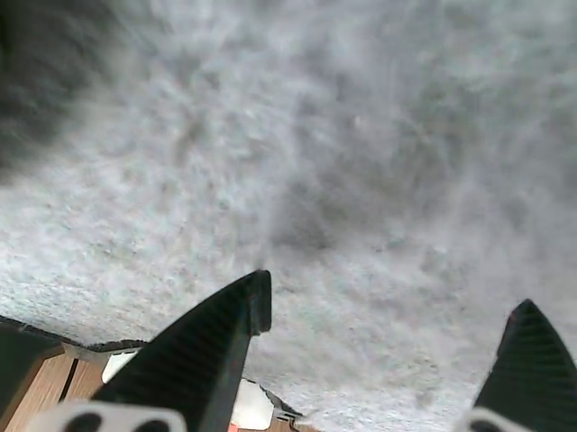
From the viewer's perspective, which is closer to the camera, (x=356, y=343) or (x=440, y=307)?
(x=440, y=307)

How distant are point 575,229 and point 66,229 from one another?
0.16 m

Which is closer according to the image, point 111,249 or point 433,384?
point 111,249

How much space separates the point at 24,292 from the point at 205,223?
0.14m

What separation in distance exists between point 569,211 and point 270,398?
228 millimetres

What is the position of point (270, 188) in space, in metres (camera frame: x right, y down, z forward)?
(-0.004, -0.006, 0.112)

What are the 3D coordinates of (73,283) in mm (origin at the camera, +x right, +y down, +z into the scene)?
(-96, 33, 189)

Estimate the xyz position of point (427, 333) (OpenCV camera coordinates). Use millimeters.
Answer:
(55, 46, 156)

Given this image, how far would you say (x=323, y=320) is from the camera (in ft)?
0.55

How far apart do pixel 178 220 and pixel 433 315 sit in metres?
0.09

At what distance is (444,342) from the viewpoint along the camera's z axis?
0.16m

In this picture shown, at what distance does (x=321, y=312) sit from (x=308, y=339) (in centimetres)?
2.9

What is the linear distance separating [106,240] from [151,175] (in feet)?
0.16

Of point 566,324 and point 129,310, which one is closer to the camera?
point 566,324

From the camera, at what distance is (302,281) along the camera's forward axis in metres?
0.15

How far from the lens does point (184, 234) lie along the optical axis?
0.455ft

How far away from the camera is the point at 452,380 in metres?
0.18

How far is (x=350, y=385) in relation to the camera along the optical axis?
0.22m

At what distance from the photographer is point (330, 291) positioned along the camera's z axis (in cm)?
14.8

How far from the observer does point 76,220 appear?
0.477 ft

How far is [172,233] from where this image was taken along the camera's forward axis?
139 mm
